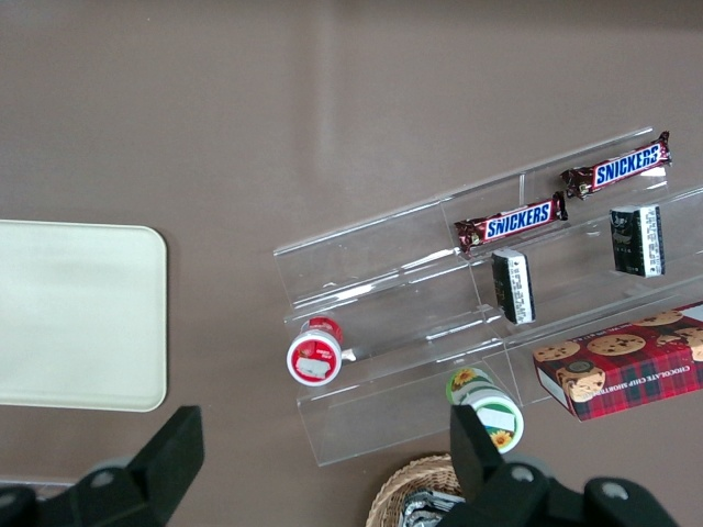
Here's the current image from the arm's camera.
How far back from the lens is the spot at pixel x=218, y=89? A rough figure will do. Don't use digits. five hundred sixty-nine millimetres
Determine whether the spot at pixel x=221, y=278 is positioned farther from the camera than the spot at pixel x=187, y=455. yes
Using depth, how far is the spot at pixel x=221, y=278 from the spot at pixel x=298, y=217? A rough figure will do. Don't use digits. one hundred thirty-four millimetres
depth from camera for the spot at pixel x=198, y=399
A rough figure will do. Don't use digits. six hundred twelve millimetres
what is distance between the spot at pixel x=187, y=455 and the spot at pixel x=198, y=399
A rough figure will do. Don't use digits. five hundred thirty-one millimetres
